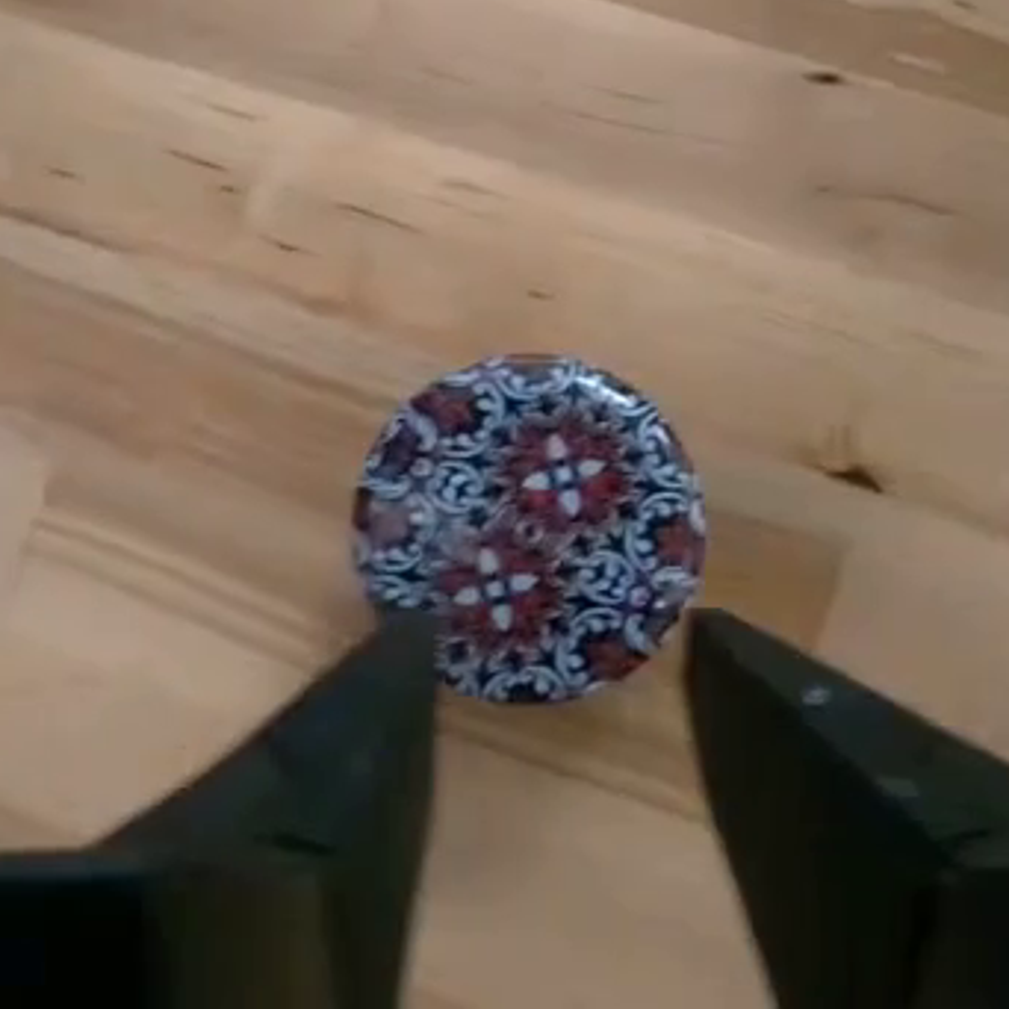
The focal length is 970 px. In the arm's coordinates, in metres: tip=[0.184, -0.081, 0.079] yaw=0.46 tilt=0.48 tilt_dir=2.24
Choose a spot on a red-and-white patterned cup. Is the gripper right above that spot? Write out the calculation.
Red-and-white patterned cup: at (526, 526)
Where the gripper would land: (583, 629)
Gap right in the picture ≈ -0.009 m
Gap up in the picture ≈ 0.017 m
Picture right, in the arm's axes = (cos(yaw), sin(yaw)) = (cos(0.46), sin(0.46)) = (0.896, 0.444)
Picture up, in the arm's axes = (-sin(yaw), cos(yaw)) = (-0.444, 0.896)
Move = gap right × picture right + gap up × picture up = -0.009 × (0.896, 0.444) + 0.017 × (-0.444, 0.896) = (-0.016, 0.011) m
Target = tip + move = (0.184, -0.081) + (-0.016, 0.011) = (0.168, -0.070) m
Distance to move = √((-0.016)² + 0.011²) = 0.019 m
Lined up (within 0.02 m)? 0.019 < 0.02, so yes
